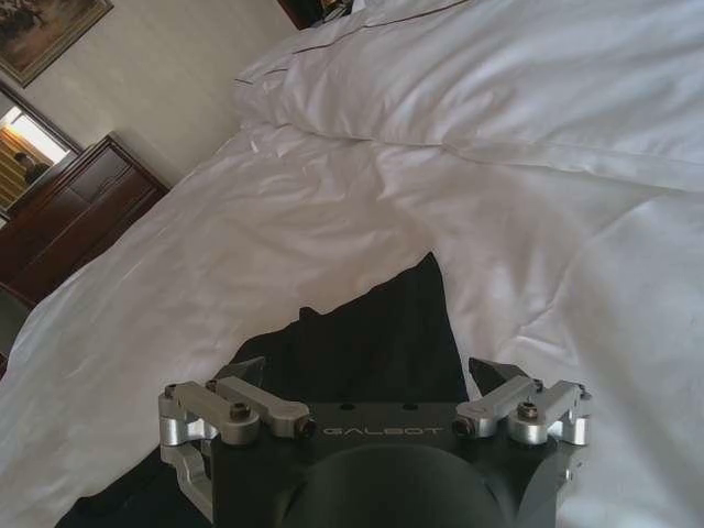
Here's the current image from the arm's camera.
| farther one between the spot at 673,198 and the white duvet at pixel 331,220 | the white duvet at pixel 331,220 |
| the spot at 208,189 camera range | 110 cm |
| the spot at 606,130 depth (from camera) | 33 cm |
| Euclidean the spot at 41,509–the white duvet at pixel 331,220 | 54 cm |
| the spot at 330,188 vs the spot at 186,246 nearer | the spot at 330,188 |
